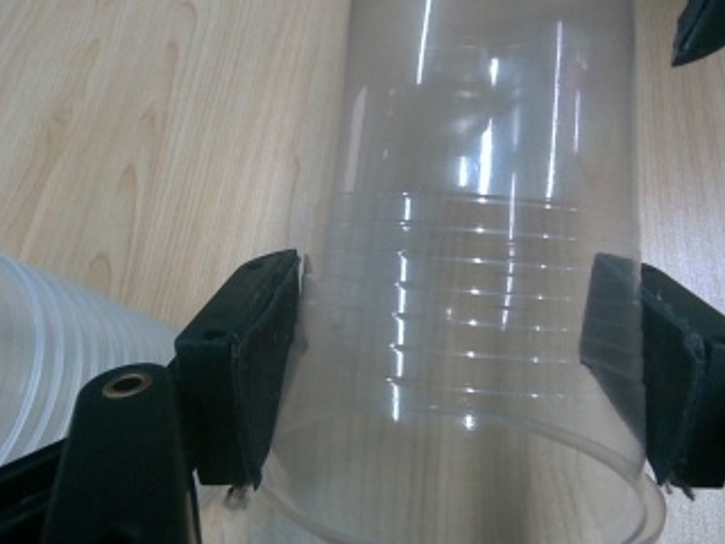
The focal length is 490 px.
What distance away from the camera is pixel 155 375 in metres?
0.073

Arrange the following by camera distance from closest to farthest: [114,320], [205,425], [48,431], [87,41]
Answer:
[205,425]
[48,431]
[114,320]
[87,41]

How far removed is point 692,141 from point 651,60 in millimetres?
43

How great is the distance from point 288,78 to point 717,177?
0.651ft

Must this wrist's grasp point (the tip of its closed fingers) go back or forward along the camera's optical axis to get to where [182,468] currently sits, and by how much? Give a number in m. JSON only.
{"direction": "back", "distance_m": 0.056}

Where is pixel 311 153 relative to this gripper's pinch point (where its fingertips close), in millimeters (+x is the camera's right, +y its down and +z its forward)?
(-41, -63, 118)

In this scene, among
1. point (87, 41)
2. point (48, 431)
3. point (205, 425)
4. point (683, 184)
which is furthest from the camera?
point (87, 41)

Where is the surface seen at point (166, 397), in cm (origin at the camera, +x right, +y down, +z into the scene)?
(-2.6, 1.7, 6.8)

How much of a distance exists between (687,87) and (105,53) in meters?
0.314

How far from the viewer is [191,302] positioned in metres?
0.218

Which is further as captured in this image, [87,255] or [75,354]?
[87,255]

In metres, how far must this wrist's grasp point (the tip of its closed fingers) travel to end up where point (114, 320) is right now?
0.094

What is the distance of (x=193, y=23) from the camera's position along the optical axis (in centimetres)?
29.4

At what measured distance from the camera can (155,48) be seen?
29.5 cm

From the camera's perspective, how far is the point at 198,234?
23.2 centimetres

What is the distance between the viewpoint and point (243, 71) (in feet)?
0.873

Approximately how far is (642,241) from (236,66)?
8.60 inches

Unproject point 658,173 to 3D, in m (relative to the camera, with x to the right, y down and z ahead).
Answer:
(0.112, -0.038, 0.178)

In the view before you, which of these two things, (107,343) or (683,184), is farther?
(683,184)

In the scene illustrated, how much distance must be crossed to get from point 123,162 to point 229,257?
0.307 feet

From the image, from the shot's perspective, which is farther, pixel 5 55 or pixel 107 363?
pixel 5 55

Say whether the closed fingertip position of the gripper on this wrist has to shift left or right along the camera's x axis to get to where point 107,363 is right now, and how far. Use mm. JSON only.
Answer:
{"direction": "left", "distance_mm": 84}

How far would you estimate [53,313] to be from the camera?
0.121 metres

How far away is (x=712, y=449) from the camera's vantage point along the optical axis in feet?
0.227

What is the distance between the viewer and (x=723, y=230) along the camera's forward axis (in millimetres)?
164

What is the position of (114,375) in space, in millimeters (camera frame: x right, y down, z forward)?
(-36, 15, 74)

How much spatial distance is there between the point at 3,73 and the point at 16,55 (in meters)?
0.015
